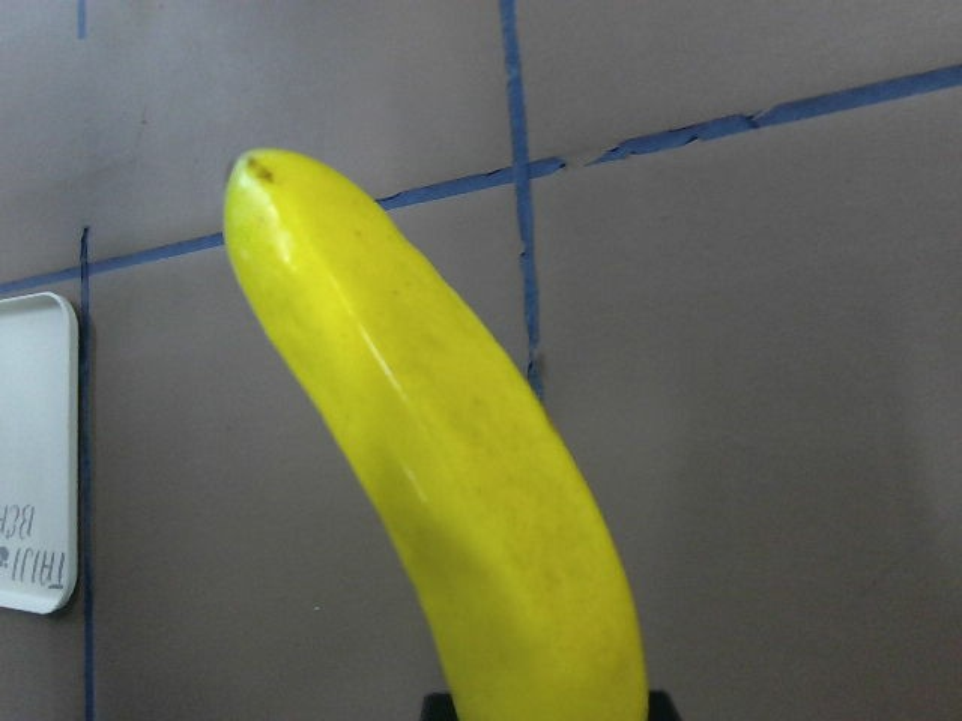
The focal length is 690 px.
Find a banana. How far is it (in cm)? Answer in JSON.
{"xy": [472, 481], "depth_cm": 12.2}
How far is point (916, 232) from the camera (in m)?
0.32
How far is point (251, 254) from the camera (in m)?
0.14
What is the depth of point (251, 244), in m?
0.14
